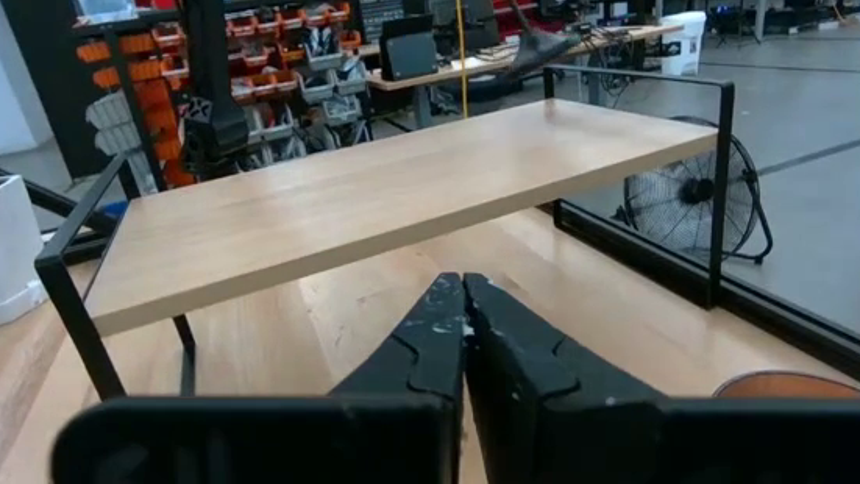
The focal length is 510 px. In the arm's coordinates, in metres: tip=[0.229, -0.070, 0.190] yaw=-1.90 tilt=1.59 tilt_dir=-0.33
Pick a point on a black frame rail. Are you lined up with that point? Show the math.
Black frame rail: pixel (53, 258)
Spot straight below the gripper: below the image
Gap right in the image ~ -0.170 m
Gap up in the image ~ 0.101 m
Image right, in the arm's axes = (cos(yaw), sin(yaw)) = (cos(-1.90), sin(-1.90)) = (-0.323, -0.946)
Image up, in the arm's axes = (-sin(yaw), cos(yaw)) = (0.946, -0.323)
Move = gap right * image right + gap up * image up = -0.170 * (-0.323, -0.946) + 0.101 * (0.946, -0.323) = (0.150, 0.128) m
Target = tip + move = (0.229, -0.070) + (0.150, 0.128) = (0.379, 0.058) m
Distance to move = sqrt(0.150**2 + 0.128**2) = 0.197 m
Lined up (within 0.02 m)? 0.197 >= 0.02, so no
